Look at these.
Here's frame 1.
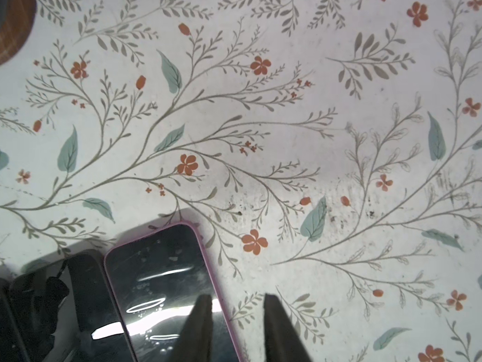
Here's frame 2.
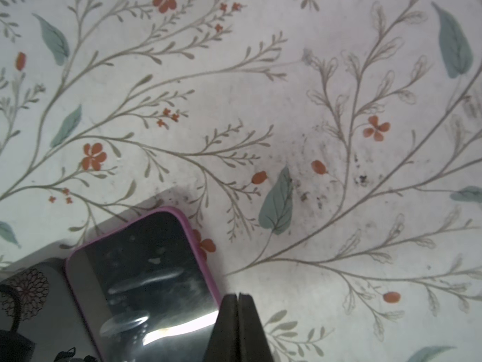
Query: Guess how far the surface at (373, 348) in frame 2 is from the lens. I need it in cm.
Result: 12.3 cm
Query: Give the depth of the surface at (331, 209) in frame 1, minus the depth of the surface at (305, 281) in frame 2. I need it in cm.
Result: 5.8 cm
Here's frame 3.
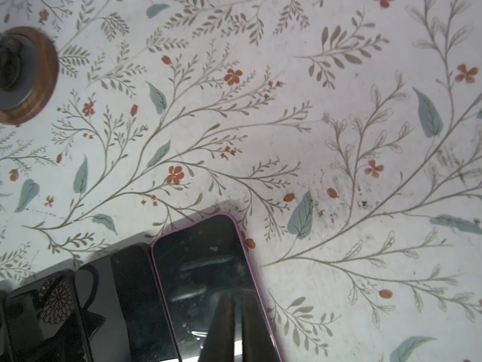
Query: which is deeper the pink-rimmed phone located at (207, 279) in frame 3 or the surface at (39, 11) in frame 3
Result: The surface at (39, 11) in frame 3
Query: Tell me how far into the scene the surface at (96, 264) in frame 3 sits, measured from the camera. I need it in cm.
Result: 19.1 cm
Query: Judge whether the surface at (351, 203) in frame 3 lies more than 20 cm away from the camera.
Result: No
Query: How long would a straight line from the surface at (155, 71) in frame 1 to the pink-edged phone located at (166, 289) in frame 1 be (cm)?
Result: 15.3 cm
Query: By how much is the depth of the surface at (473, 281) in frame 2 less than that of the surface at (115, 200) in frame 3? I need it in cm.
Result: 8.6 cm
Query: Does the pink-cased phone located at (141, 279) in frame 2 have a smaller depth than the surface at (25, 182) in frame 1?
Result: Yes
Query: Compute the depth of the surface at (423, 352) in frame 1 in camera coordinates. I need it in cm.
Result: 18.7 cm
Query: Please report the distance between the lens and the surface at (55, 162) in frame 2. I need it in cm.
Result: 13.4 cm
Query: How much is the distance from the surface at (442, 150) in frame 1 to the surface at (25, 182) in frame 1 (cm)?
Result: 32.3 cm
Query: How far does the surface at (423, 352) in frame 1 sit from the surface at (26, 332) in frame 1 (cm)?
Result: 30.1 cm
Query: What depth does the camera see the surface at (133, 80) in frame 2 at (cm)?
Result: 12.7 cm
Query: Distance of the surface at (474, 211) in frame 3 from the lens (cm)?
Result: 15.6 cm
